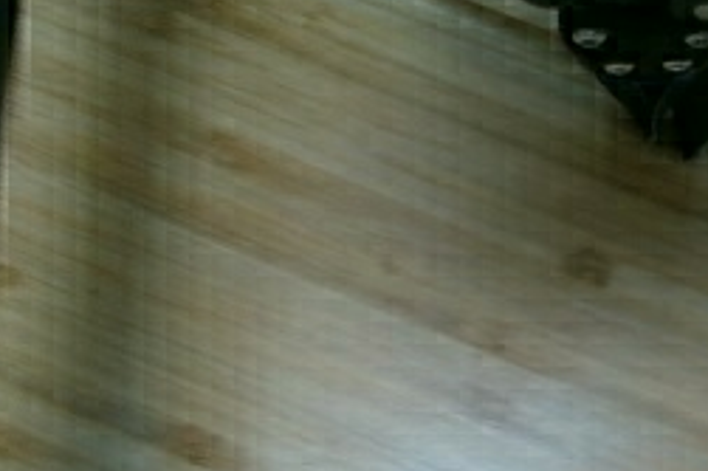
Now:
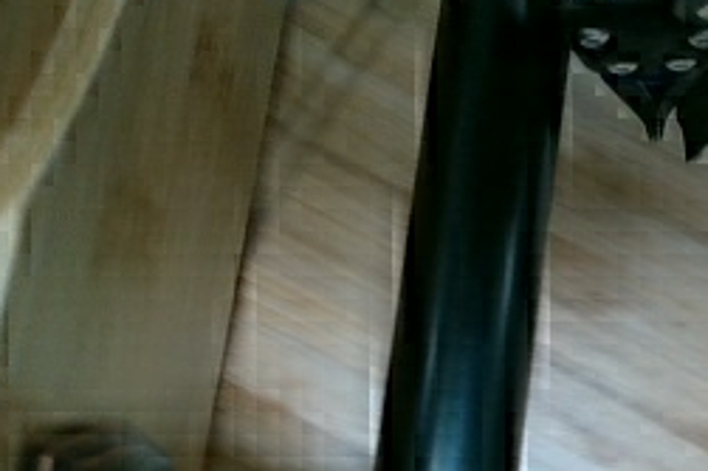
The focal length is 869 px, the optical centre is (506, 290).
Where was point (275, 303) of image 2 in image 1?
out of view
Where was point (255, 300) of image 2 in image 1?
out of view
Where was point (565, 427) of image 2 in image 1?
out of view
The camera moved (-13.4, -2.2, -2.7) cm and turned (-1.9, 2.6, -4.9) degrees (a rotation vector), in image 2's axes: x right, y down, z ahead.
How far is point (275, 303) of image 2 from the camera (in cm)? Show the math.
Match in image 1: out of view, so can't triangulate
Estimated depth ≈ 19.8 cm
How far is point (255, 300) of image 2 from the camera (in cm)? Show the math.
Match in image 1: out of view, so can't triangulate
Estimated depth ≈ 19.8 cm
